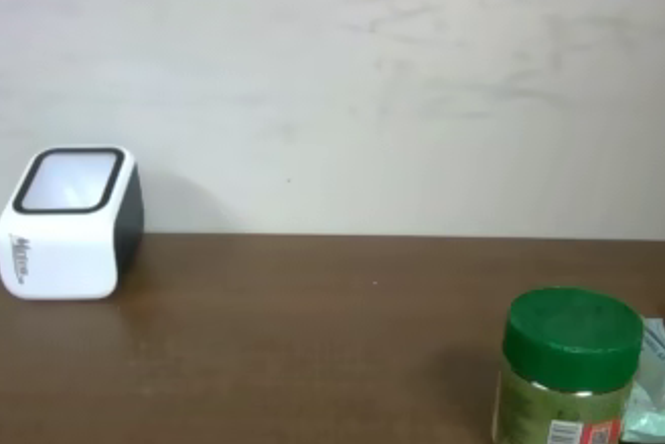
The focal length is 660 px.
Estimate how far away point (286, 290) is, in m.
0.54
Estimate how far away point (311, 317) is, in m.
0.50
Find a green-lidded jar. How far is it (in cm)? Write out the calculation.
Position in the image: (572, 337)
Opposite edges: (502, 374), (628, 395)
Apparent span = sqrt((628 - 502)**2 + (395 - 374)**2) = 128 px
True span ~ 6.1 cm
Distance from the camera = focal length * true span / apparent span = 660 * 6.1 / 128 = 31.5 cm
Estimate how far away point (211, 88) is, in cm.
57.4
